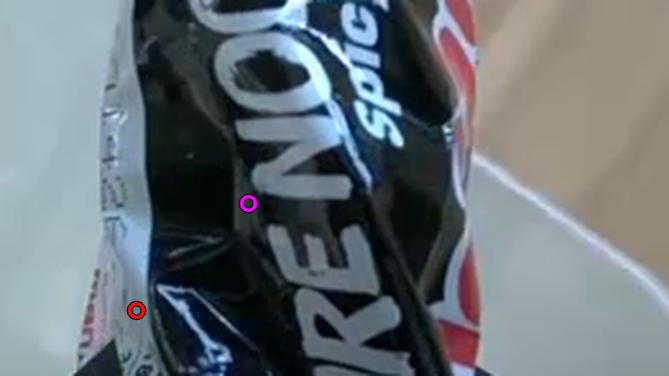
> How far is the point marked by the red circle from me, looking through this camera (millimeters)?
69
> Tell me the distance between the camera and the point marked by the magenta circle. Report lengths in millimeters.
67
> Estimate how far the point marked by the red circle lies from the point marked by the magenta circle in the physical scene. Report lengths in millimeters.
14
